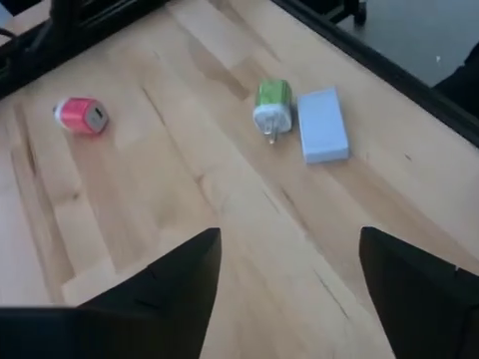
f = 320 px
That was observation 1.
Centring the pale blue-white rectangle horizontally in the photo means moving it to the left.
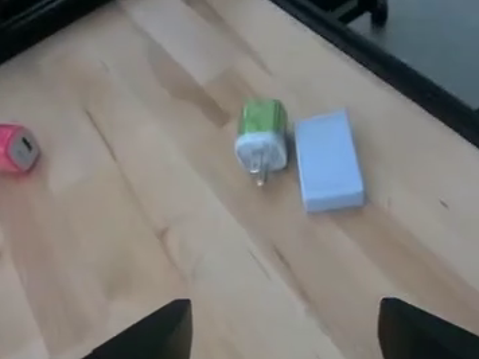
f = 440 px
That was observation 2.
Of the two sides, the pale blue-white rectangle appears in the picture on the right.
